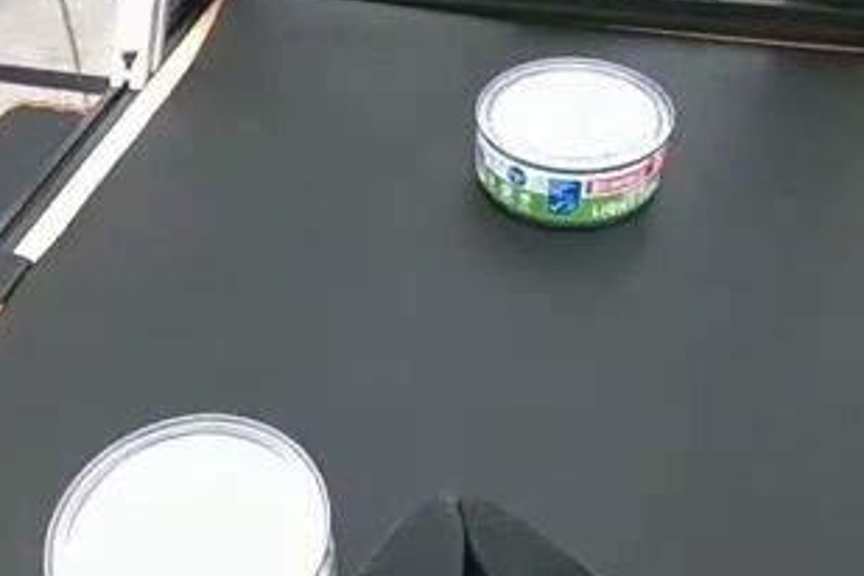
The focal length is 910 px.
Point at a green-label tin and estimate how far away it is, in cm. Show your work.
Location: (574, 116)
Edge pixels: (476, 142), (666, 142)
Size in pixels = 666 − 476 = 190 px
Actual size ≈ 8.0 cm
Distance from the camera = focal length × actual size / size in pixels = 910 × 8.0 / 190 = 38.3 cm
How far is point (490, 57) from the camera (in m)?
0.490
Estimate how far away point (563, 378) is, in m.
0.342
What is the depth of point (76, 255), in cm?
40.7
